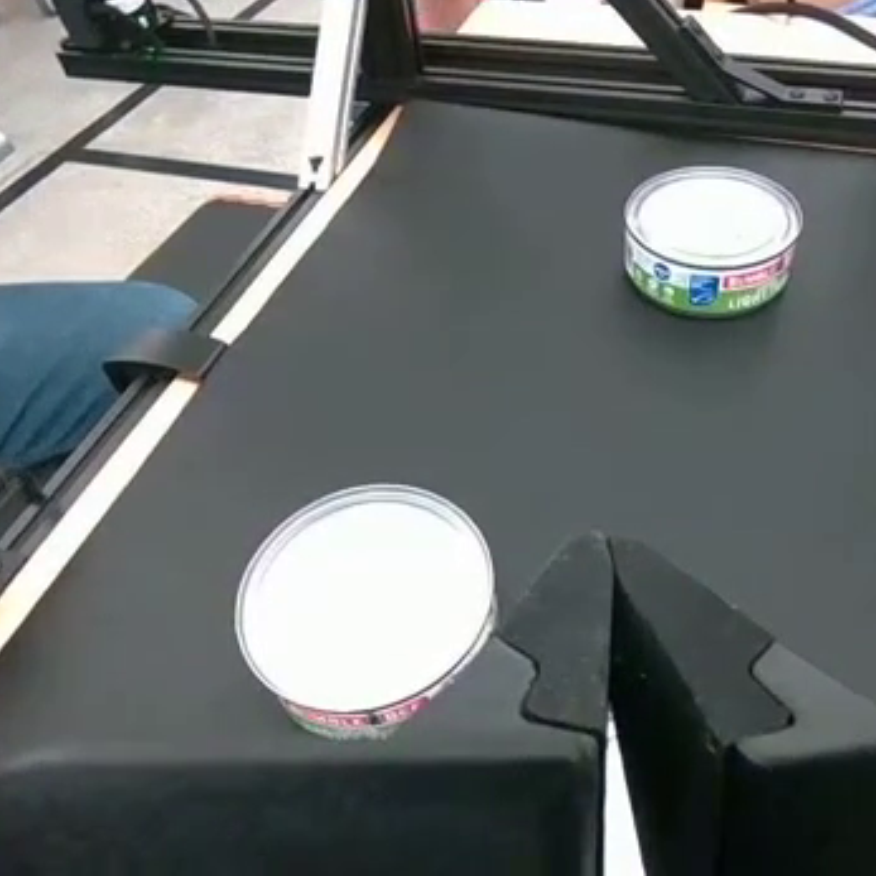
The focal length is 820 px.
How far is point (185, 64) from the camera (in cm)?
60.6
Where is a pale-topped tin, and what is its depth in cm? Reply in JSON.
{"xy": [369, 607], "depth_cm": 26.9}
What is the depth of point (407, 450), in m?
0.355
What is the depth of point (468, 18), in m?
0.653
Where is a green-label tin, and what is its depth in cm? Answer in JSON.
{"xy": [713, 241], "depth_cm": 38.9}
